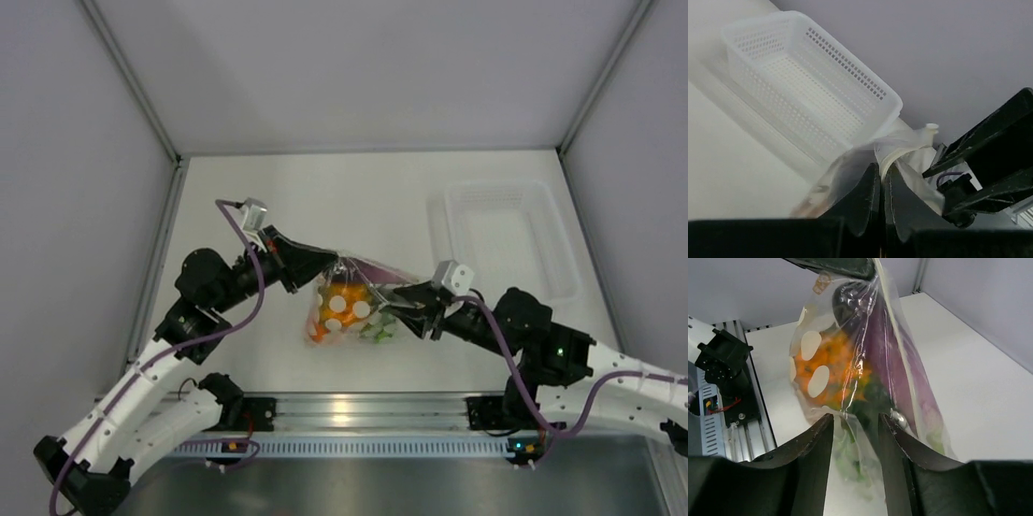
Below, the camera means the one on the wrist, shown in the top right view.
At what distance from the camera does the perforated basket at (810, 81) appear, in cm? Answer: 73.2 cm
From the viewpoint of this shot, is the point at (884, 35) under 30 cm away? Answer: No
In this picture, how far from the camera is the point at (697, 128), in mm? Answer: 496 mm
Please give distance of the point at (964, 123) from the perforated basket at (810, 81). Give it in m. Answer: 0.436 m
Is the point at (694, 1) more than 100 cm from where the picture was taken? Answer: No
